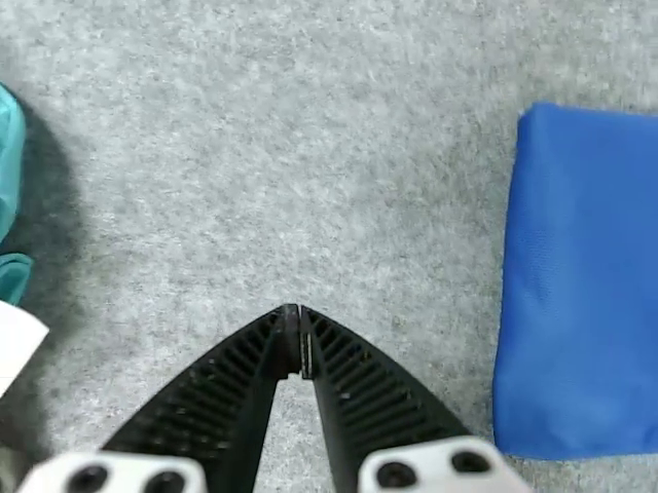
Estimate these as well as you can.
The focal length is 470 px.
For this image, determine the depth of the blue shirt @ column 586, row 278. Answer in centimeters.

20.9

For this image, determine the depth of pixel column 25, row 457. Answer in centimeters.

20.3

For this image, determine the depth of pixel column 156, row 330. Answer in centimeters.

21.1

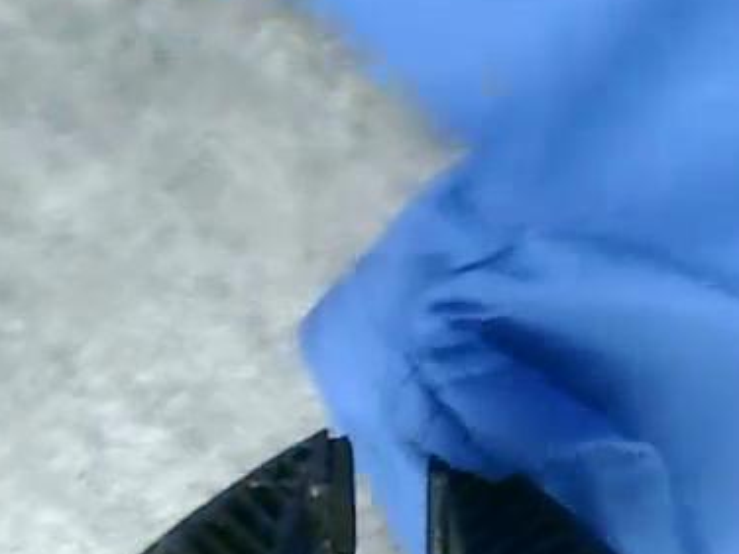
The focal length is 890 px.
For this image, determine the depth of the blue shirt @ column 694, row 232. Answer in centimeters.

10.5

For this image, determine the depth of pixel column 162, row 110. Answer in centimeters.

11.4

For this image, determine the depth of pixel column 59, row 389. Answer in centimeters.

14.7

